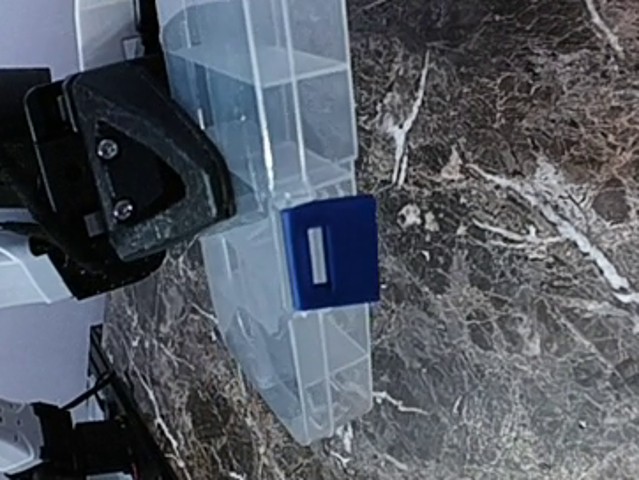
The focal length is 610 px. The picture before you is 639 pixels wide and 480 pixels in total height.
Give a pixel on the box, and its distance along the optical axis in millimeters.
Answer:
(272,103), 112 millimeters

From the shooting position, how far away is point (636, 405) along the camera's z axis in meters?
0.199

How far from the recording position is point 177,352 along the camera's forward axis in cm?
54.2

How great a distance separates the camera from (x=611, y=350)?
20.9 cm

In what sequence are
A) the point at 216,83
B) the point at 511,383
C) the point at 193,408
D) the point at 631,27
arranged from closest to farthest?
the point at 216,83, the point at 631,27, the point at 511,383, the point at 193,408

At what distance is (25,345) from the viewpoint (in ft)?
2.497

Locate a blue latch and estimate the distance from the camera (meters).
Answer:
(332, 251), 0.126 meters

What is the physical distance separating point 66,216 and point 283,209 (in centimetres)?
11.8

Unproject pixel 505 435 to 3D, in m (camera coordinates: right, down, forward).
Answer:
(0.082, 0.085, 0.248)

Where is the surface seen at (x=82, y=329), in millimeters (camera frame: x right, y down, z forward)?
(-336, 128, 807)

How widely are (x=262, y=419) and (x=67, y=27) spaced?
0.535 m

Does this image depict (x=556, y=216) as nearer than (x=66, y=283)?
Yes

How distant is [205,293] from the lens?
49.4cm

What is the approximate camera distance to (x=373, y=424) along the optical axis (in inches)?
12.64

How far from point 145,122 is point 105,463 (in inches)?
22.02

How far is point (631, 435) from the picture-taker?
19.9 centimetres

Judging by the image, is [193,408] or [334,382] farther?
[193,408]

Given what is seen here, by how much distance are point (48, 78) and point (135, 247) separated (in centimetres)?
13.2

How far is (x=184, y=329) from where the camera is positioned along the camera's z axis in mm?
529
